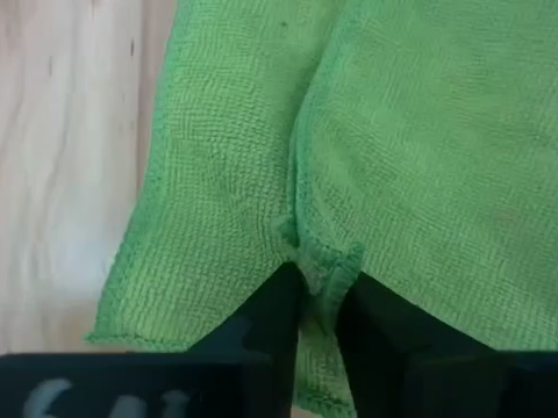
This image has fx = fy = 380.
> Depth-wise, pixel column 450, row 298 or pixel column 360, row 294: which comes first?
Pixel column 360, row 294 is closest.
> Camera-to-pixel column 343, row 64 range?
Roughly 12.2 cm from the viewpoint.
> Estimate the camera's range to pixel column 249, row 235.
Looks like 10.9 cm.
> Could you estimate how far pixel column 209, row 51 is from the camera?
Close to 11.9 cm.
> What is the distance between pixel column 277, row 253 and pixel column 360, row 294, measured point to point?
Around 3.3 cm, point to point.
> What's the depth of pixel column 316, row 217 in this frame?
Estimated at 10.9 cm.
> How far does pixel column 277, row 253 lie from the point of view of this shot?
It's roughly 10.8 cm from the lens.
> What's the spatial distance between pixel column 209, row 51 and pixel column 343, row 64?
roughly 4.3 cm
